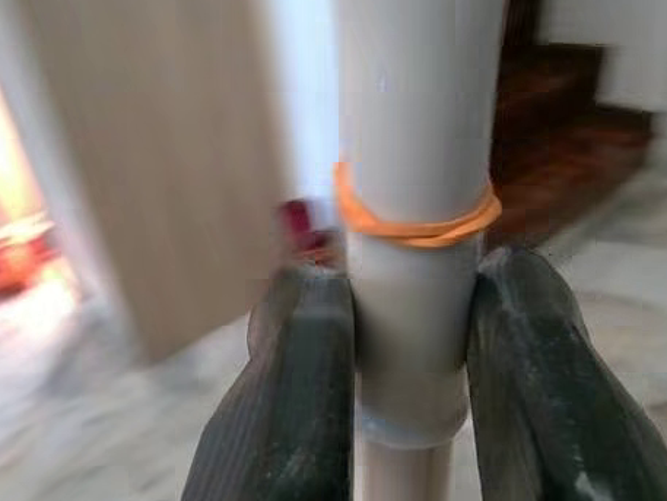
Range to the spot at (339, 400)?
Answer: approximately 0.065m
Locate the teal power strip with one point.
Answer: not in the image
What distance separates the white broom handle from the camera?
Answer: approximately 0.075m
